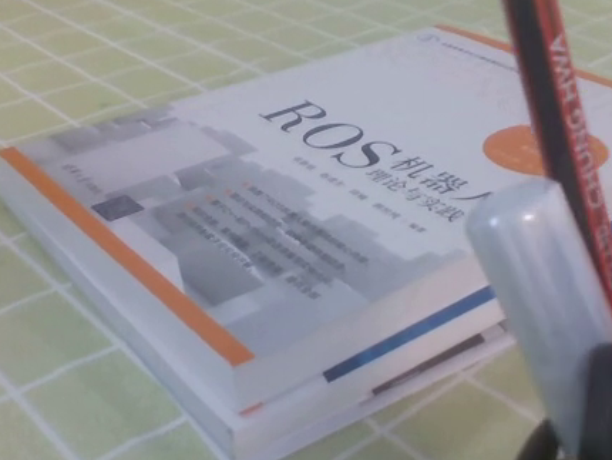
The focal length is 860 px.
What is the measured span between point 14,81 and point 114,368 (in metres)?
0.299

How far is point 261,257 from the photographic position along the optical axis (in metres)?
0.301

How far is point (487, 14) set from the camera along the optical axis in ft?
2.080

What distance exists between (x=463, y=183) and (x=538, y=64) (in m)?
0.238

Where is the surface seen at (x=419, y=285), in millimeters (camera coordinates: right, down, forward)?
(38, 19, 287)

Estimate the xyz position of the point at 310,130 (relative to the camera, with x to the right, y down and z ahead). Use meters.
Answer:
(0.002, -0.045, 0.388)

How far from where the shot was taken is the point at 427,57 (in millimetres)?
460

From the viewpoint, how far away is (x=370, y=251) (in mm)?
301

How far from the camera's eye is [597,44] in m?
0.581

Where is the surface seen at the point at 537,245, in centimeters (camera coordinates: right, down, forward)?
(3.0, 0.2, 11.1)

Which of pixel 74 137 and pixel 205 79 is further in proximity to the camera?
pixel 205 79

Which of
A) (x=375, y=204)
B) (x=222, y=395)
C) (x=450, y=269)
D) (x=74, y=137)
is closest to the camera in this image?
(x=222, y=395)

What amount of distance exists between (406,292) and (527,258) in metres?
0.174

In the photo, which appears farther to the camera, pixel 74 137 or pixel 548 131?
pixel 74 137

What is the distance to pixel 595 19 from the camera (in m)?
0.625

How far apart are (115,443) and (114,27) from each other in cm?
42.1

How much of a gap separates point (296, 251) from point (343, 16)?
37.7 cm

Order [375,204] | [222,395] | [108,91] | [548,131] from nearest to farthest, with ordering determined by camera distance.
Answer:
[548,131] < [222,395] < [375,204] < [108,91]

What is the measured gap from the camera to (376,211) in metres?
0.323

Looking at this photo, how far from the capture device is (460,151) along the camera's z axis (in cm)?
36.4

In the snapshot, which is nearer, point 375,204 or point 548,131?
point 548,131

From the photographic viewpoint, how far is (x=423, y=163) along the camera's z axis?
1.169 ft

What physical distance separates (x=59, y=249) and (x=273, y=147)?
0.098 meters
